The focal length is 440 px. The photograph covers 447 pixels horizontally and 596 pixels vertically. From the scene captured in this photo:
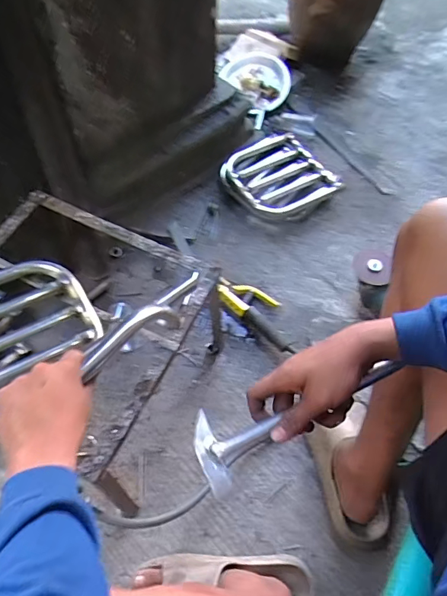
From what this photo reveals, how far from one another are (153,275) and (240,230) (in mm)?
254

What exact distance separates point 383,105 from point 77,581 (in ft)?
4.954

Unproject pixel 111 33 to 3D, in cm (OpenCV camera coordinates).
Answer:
(-21.1, -50.0, 84.0)

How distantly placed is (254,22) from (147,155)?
0.835 metres

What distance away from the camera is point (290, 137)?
125.5 cm

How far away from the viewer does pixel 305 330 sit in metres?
1.002

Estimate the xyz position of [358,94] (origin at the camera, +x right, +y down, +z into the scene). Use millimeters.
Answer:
(437, -659, 1438)

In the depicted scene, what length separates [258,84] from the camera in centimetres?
138.8

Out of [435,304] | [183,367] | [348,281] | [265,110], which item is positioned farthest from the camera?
[265,110]

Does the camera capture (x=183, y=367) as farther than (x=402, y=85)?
No

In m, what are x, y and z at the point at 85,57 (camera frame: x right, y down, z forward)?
(-0.262, -0.456, 0.842)

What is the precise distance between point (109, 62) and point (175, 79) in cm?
17.1

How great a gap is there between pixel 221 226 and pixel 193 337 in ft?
1.041

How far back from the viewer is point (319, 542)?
2.607 feet

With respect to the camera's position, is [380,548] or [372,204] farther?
[372,204]

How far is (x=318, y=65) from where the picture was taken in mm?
1422

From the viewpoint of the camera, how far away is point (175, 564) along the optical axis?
73.5 cm

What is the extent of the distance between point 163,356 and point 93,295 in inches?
17.38

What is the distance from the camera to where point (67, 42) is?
797mm

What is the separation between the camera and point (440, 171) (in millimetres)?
1274

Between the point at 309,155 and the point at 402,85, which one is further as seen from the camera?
the point at 402,85

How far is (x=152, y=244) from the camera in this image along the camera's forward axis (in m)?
0.764

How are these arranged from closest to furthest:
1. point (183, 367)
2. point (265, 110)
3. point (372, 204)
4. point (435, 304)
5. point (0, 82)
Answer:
point (435, 304) → point (0, 82) → point (183, 367) → point (372, 204) → point (265, 110)
